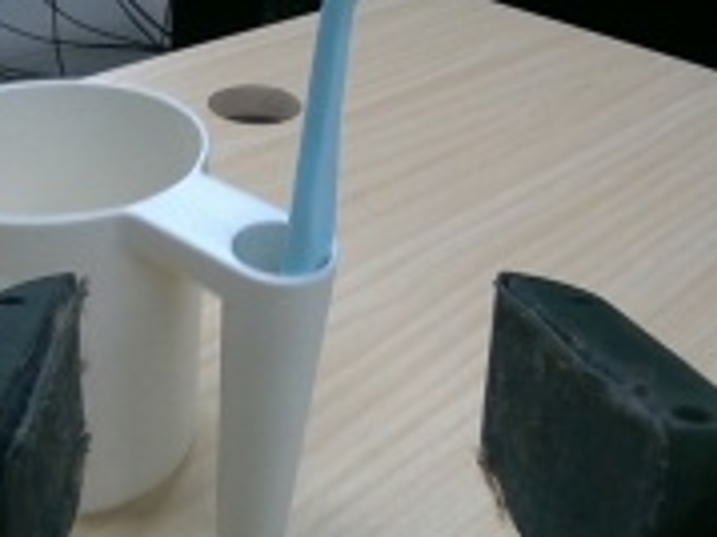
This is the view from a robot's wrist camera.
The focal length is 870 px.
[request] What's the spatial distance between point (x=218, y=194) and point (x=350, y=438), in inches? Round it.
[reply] 4 inches
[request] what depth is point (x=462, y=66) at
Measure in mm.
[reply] 523 millimeters
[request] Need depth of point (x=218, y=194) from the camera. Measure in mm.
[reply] 181 millimeters
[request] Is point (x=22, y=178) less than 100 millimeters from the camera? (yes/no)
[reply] no
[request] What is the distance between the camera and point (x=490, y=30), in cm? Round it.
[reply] 57 centimeters
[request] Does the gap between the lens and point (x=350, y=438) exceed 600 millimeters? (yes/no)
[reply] no
